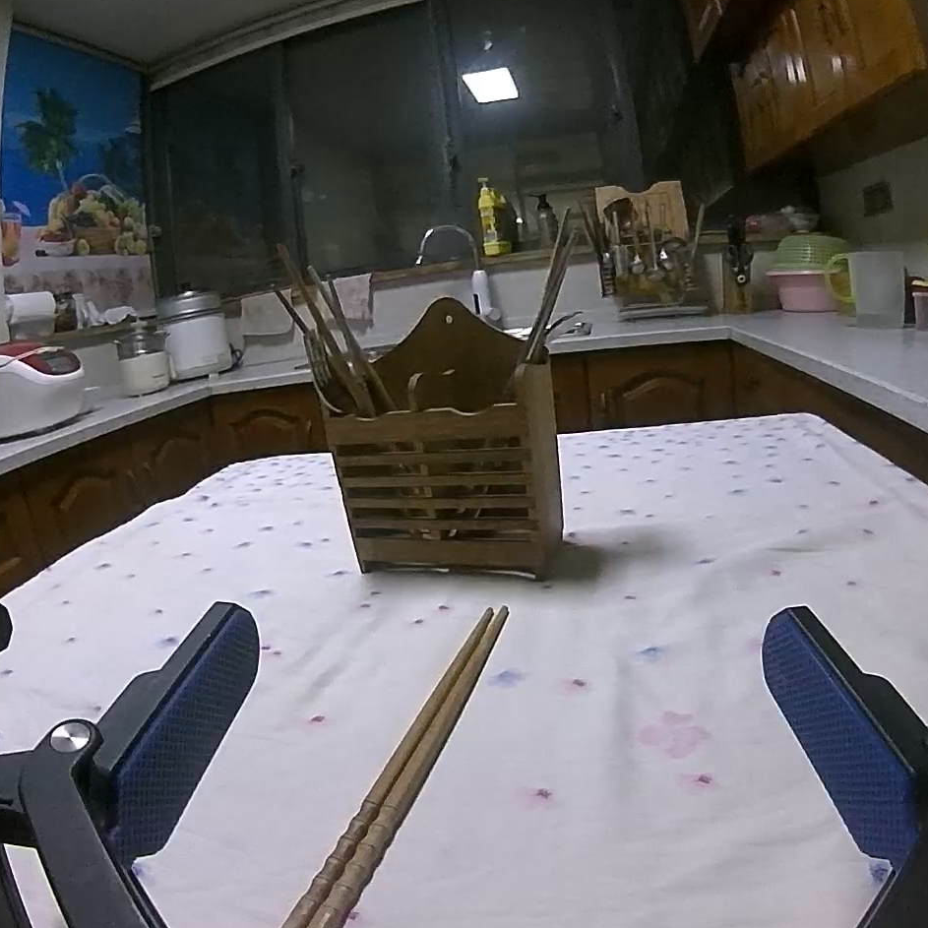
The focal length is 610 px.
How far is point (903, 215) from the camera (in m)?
1.30
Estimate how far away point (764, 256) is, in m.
1.72
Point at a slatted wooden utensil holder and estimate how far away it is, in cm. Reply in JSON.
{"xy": [453, 478], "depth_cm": 39.0}
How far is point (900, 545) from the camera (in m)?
0.33
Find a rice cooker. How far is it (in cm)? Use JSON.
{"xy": [15, 390], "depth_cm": 101.1}
